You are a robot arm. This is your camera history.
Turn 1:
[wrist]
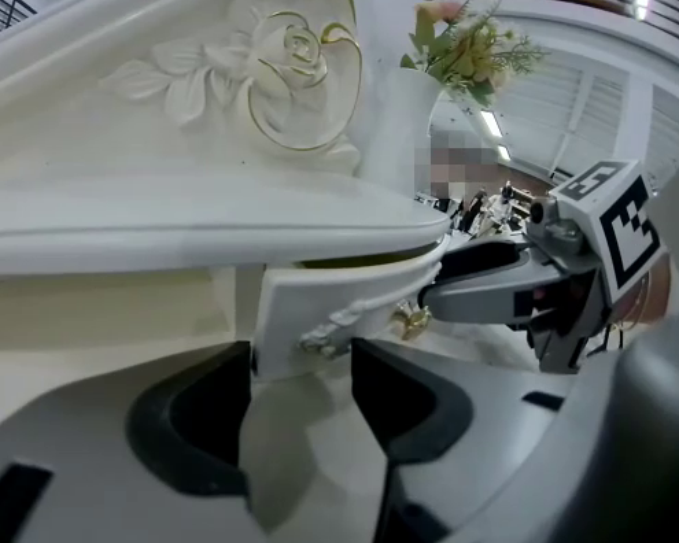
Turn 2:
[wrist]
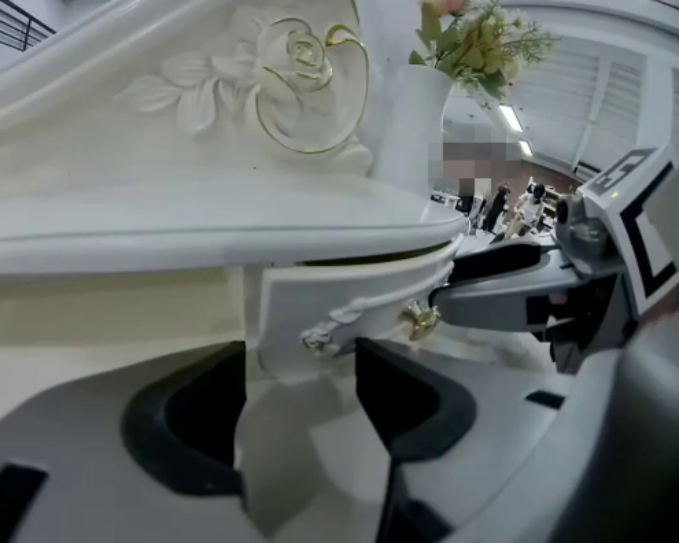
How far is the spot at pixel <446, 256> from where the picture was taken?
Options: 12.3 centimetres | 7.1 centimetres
12.3 centimetres

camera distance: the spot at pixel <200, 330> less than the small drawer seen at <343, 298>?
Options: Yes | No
No

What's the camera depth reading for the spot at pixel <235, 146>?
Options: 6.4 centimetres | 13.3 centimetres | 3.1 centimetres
13.3 centimetres

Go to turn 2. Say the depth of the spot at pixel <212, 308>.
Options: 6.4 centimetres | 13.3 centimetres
13.3 centimetres

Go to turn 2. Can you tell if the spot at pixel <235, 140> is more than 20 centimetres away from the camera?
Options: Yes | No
No

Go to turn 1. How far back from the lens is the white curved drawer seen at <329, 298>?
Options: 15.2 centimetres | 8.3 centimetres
8.3 centimetres

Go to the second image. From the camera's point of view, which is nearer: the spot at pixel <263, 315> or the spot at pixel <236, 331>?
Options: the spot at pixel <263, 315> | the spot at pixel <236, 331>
the spot at pixel <263, 315>

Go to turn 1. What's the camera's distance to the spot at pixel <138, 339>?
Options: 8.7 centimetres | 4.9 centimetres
8.7 centimetres

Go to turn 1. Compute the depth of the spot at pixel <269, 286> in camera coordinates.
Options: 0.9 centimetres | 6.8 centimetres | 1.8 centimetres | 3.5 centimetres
6.8 centimetres

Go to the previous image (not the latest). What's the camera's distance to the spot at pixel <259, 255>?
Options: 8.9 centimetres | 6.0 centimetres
6.0 centimetres

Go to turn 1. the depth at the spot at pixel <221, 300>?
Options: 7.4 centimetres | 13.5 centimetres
13.5 centimetres

